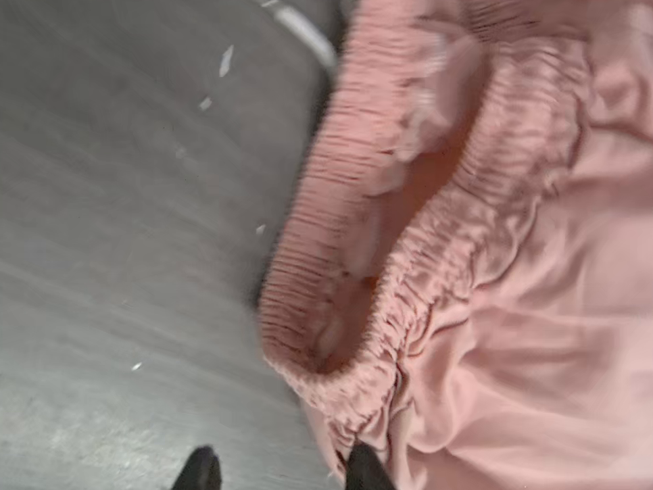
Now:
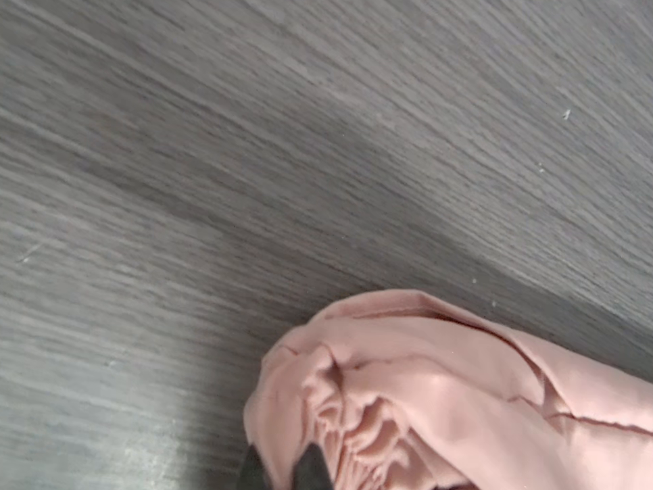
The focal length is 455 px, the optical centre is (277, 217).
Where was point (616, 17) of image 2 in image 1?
out of view
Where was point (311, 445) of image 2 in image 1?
on the gripper
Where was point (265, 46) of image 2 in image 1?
out of view
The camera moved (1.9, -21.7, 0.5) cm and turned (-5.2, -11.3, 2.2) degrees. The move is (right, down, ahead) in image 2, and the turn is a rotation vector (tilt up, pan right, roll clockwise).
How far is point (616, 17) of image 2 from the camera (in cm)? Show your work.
In image 1: out of view, so can't triangulate
Depth ≈ 17.1 cm
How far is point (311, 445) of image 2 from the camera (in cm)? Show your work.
In image 1: it moves with the camera, so can't triangulate
Depth ≈ 9.2 cm
